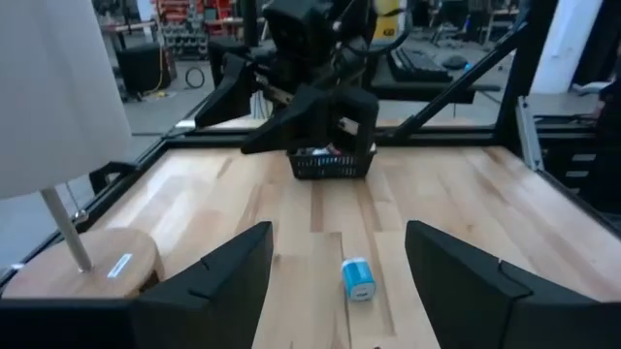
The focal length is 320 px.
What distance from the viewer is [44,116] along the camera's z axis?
0.205 metres

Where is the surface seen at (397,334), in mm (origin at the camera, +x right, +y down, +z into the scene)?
(79, 149, 295)

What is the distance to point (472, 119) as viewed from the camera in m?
0.763

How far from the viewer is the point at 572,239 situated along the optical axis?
0.403 meters

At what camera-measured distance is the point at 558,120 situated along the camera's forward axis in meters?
0.714

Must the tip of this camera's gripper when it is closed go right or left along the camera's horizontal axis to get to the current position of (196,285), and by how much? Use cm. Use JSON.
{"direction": "left", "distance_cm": 3.3}

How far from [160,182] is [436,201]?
1.533 ft

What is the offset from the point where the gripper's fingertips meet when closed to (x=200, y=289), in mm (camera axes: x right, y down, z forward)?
(-32, 3, -49)

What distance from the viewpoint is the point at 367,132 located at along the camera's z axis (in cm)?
26.5

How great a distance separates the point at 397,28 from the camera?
951 millimetres

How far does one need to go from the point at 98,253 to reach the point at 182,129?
42.4cm

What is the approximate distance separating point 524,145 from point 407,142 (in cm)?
21.8

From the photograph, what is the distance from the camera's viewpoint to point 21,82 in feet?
0.623

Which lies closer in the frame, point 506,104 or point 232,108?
point 232,108

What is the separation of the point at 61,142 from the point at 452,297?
0.259 meters

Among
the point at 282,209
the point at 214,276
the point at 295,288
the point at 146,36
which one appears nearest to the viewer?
the point at 214,276

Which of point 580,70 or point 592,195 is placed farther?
point 580,70

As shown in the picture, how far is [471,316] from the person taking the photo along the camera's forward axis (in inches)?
2.78

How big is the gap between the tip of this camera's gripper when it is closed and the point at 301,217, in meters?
0.352

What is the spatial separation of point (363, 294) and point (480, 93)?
2.659 ft

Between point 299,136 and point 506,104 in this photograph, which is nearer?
point 299,136

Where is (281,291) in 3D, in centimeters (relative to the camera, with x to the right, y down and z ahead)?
(-3.4, 12.4, 34.2)

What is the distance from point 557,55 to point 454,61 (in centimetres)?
331.4

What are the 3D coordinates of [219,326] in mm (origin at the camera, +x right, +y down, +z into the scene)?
(-18, 29, 61)

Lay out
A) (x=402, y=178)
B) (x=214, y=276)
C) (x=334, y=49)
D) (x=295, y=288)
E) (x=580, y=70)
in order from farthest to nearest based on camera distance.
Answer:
(x=580, y=70), (x=402, y=178), (x=295, y=288), (x=334, y=49), (x=214, y=276)

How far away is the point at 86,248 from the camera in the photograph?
1.171 ft

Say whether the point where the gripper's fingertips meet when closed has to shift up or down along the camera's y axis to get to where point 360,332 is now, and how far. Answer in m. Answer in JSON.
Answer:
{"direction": "down", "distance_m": 0.129}
